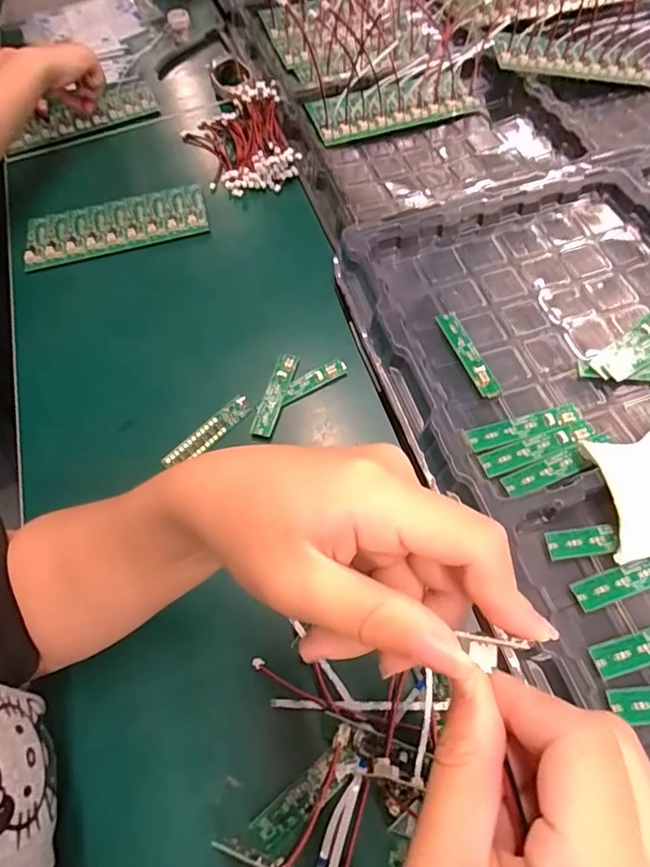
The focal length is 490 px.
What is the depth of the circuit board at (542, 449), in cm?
34.7
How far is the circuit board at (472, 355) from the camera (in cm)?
39.1
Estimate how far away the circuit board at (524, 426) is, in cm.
35.5
